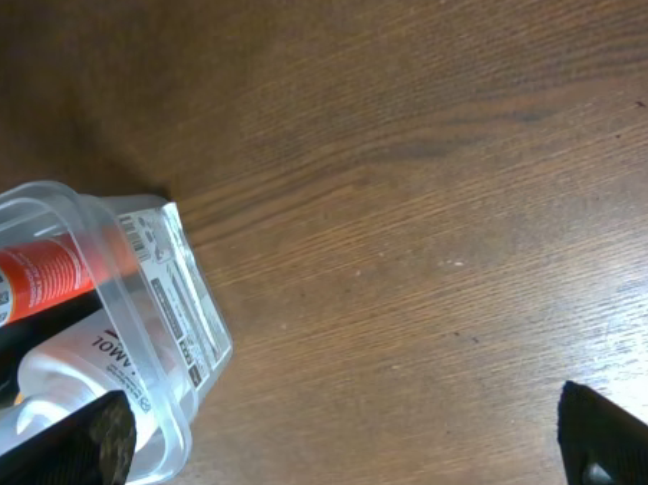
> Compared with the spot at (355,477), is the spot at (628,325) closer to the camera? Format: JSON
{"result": true}
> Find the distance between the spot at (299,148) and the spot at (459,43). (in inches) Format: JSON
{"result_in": 3.9}
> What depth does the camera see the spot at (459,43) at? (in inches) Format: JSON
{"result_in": 9.4}
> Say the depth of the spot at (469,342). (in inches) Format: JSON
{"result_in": 10.4}
